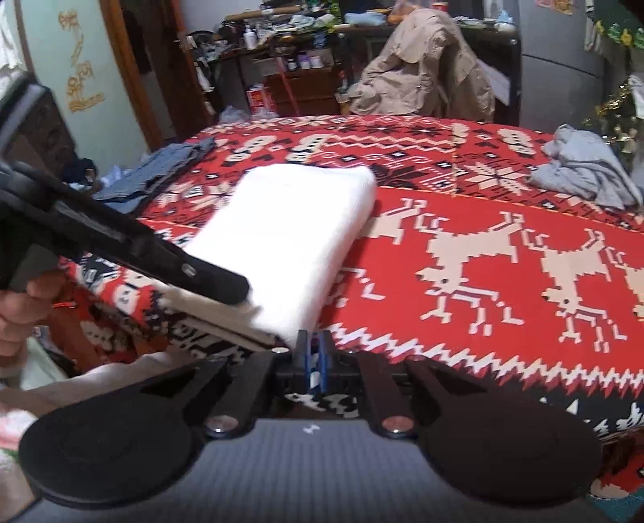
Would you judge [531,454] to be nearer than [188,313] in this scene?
Yes

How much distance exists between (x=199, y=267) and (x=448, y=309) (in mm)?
173

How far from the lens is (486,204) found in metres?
0.286

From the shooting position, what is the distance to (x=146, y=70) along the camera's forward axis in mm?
2323

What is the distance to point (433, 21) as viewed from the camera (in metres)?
0.710

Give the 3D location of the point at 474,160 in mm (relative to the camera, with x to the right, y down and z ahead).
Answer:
(235, -148, 364)

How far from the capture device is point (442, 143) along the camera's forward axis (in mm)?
426

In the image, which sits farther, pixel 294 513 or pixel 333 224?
pixel 333 224

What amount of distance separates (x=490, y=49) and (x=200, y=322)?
1.717m

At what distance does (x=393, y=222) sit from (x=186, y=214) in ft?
0.901

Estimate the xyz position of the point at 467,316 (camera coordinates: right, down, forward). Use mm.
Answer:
(115, 38, 195)

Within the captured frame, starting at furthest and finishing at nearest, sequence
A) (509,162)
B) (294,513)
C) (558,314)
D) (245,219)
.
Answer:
(509,162) > (245,219) > (558,314) > (294,513)

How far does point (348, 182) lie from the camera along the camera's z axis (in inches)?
10.86

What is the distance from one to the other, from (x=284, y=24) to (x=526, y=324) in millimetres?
2158

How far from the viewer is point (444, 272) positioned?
9.06 inches

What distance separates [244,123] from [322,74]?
4.056 ft

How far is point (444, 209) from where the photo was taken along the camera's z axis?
0.959 feet

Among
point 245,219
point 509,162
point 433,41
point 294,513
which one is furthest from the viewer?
point 433,41

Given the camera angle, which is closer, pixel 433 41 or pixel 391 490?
pixel 391 490

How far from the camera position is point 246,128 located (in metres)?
0.654

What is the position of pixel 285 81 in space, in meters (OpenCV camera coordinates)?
(-0.162, -1.174, 1.666)

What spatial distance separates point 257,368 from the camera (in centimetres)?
8.3

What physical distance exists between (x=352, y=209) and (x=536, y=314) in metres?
0.178
